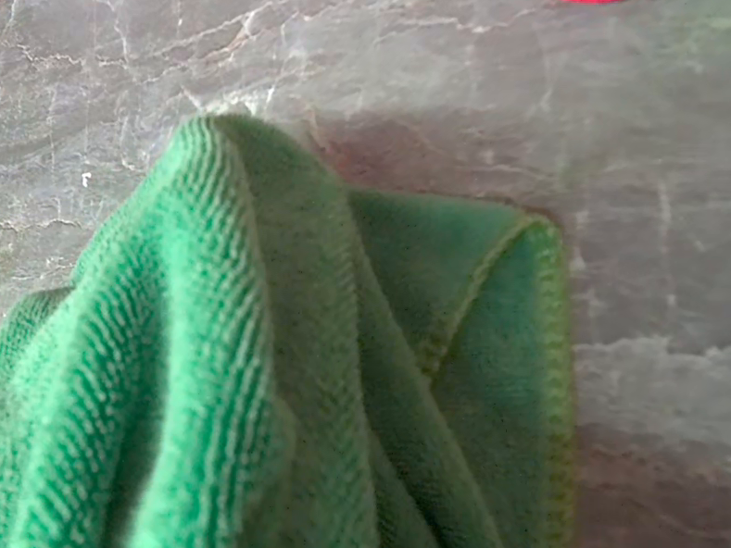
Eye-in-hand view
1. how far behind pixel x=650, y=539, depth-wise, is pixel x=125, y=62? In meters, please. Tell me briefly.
Roughly 0.095 metres.
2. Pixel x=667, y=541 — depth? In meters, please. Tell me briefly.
Maybe 0.133 metres.
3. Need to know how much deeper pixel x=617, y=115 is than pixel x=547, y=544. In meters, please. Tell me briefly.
Roughly 0.038 metres farther from the camera.
